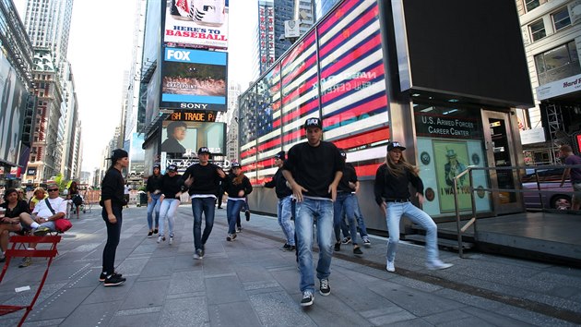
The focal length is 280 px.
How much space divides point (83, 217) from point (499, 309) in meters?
17.8

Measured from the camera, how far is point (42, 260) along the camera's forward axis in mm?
5211

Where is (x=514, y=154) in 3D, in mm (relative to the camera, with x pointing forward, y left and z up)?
(7836, -6203, 243)

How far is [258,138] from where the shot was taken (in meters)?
14.7

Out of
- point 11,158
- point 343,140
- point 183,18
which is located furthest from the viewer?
point 183,18

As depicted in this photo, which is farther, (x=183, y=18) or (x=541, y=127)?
(x=183, y=18)

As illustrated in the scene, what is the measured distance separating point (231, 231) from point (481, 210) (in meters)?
6.11

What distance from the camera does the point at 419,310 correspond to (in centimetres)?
260

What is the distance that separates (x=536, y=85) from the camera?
2336cm

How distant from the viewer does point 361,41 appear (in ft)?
24.6

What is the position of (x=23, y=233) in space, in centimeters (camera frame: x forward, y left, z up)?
(545, 515, -134)

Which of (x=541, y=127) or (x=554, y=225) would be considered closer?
(x=554, y=225)

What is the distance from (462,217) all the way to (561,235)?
2040 mm

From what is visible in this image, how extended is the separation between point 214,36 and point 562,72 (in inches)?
1368

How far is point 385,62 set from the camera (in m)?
6.62

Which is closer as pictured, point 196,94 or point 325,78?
point 325,78

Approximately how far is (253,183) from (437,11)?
433 inches

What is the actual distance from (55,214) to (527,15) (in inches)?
1346

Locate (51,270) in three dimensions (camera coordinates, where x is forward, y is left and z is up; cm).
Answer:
(432, 366, -163)

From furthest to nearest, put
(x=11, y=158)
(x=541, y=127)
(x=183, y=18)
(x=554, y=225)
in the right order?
1. (x=183, y=18)
2. (x=11, y=158)
3. (x=541, y=127)
4. (x=554, y=225)

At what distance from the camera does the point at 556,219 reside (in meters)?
6.03

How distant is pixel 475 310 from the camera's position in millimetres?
2578

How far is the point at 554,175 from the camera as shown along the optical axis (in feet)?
28.5
